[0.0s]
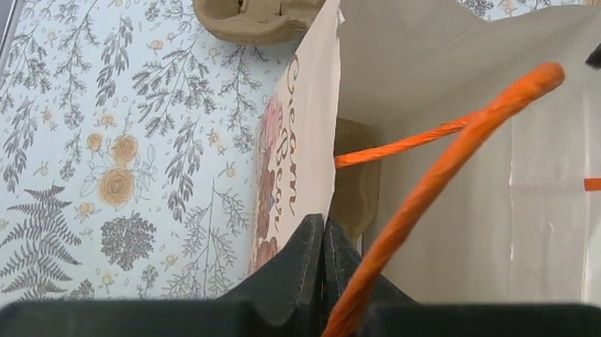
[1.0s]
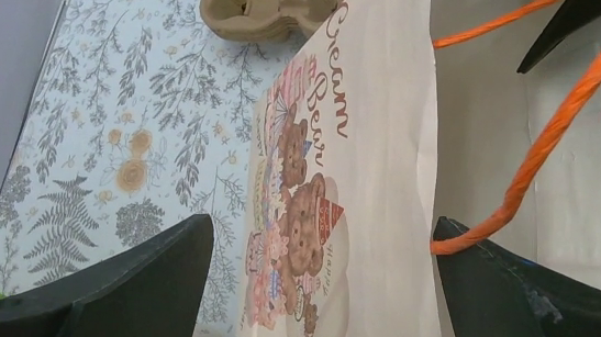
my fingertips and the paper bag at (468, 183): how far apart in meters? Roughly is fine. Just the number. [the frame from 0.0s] 0.13
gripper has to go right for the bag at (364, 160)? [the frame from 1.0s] yes
